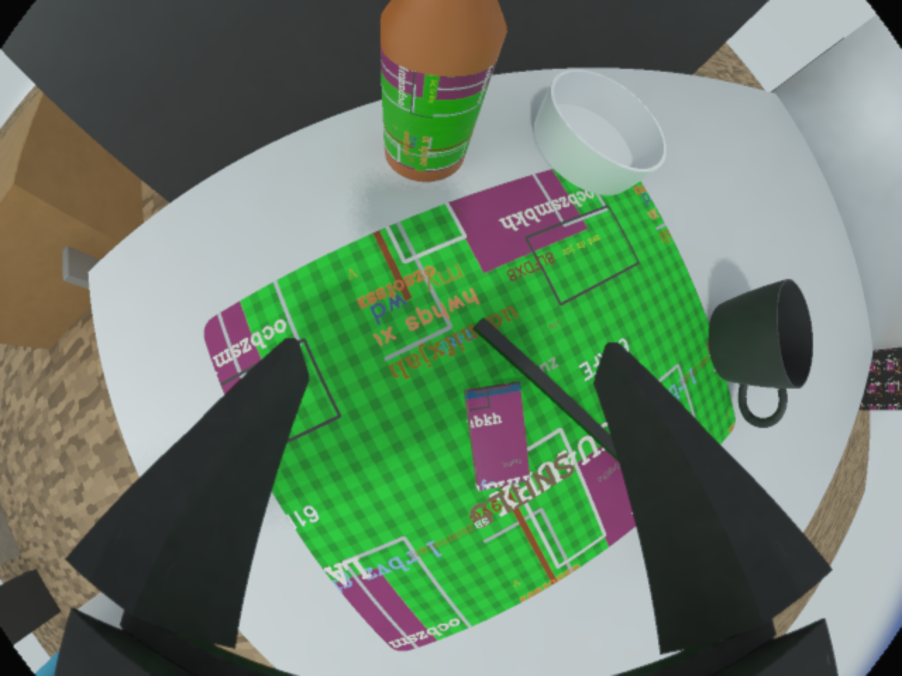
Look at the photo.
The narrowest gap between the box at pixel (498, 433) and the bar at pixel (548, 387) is 0.7 cm.
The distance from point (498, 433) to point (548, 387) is 4.6 cm.
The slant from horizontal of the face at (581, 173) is 86 deg.
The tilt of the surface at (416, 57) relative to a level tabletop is 90 deg.
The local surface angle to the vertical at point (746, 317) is 4 deg.
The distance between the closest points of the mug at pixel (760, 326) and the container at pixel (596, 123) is 14.1 cm.
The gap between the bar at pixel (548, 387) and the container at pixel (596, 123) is 14.5 cm.
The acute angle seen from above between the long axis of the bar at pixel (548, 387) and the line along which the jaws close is 40 deg.
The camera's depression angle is 80 deg.
